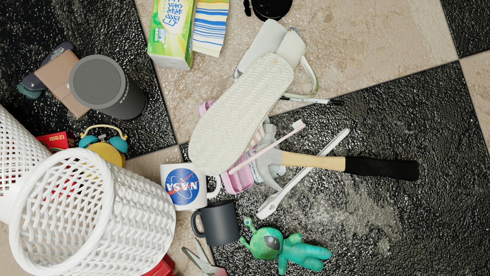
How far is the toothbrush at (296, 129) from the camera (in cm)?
68.6
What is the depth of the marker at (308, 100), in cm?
77.8
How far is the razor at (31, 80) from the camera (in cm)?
73.3
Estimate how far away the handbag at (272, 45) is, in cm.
73.9
